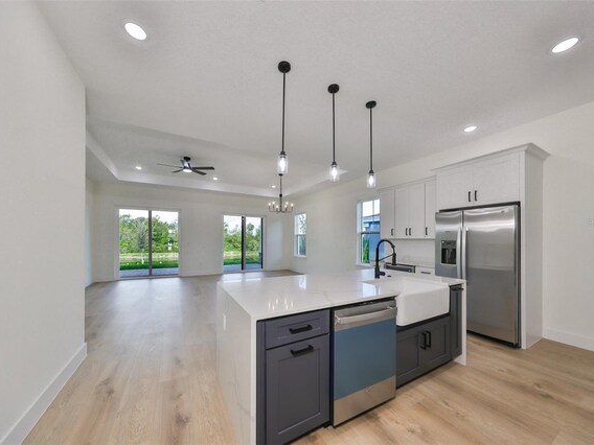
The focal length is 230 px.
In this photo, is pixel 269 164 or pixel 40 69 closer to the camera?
pixel 40 69

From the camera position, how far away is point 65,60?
1.96 meters

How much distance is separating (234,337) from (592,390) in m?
3.05

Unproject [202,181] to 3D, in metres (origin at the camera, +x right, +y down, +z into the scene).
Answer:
(-2.90, -1.26, 7.06)

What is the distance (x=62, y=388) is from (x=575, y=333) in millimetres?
5419

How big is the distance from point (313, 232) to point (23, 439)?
6.88 metres

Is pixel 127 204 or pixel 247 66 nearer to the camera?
pixel 247 66

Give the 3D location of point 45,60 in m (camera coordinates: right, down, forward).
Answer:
(-1.89, -1.22, 1.70)

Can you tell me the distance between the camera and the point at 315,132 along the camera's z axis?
3536 mm

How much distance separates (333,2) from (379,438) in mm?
2875

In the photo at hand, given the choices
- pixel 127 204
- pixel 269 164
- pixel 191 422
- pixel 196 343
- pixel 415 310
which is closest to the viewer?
pixel 191 422

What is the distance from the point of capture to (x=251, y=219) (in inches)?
349

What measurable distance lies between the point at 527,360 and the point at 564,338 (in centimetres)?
95

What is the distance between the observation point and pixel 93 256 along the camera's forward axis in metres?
6.29

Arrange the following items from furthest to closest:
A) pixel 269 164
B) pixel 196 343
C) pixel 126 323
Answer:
pixel 269 164, pixel 126 323, pixel 196 343

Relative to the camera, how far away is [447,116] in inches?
120

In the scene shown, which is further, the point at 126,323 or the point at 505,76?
the point at 126,323

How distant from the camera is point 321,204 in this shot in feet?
24.5

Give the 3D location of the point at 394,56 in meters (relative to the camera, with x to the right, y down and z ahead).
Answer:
(0.83, -1.42, 2.04)

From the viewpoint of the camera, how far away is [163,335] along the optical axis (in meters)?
3.04

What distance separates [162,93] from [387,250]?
488 cm

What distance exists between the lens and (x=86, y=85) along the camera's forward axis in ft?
7.70

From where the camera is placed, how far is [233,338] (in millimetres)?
1566
